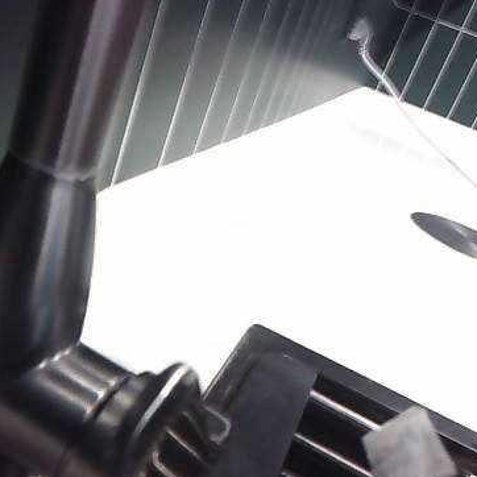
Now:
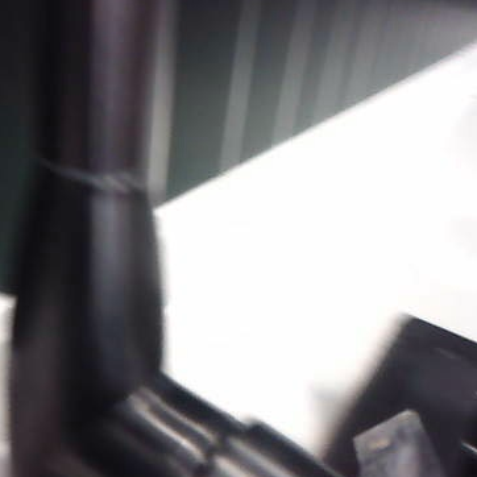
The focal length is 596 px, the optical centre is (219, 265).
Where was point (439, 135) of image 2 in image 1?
[292, 172]
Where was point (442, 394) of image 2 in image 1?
[275, 384]
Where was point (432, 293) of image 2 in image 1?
[275, 304]
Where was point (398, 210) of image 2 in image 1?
[253, 232]
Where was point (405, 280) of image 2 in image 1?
[254, 291]
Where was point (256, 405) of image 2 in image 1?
hidden
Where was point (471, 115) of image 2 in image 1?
[320, 159]
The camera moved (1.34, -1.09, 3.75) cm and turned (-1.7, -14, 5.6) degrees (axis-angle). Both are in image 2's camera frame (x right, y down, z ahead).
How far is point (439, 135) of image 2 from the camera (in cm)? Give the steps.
Same point in image 1: (292, 172)
Lens distortion: small
With the camera's turn undone = (292, 172) rotated by (1.7, 14, -5.6) degrees = (437, 133)
Disparity in x = 437 - 439 = -2 px, too small to triangulate
Depth ≈ 69.8 cm
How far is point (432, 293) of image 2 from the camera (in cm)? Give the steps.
Same point in image 1: (275, 304)
Lens distortion: small
With the camera's turn undone = (275, 304) rotated by (1.7, 14, -5.6) degrees = (431, 275)
Disparity in y = 275 - 293 = -18 px
Pixels from centre = 275 - 265 = 10 px
Depth = (focal length * move down - pixels from centre * move ahead) / disparity = (596 * (-1.09) - 10 * 3.75) / (-18) = (-649.64 - 37.5) / (-18) = -687.14 / (-18) = 38.2 cm
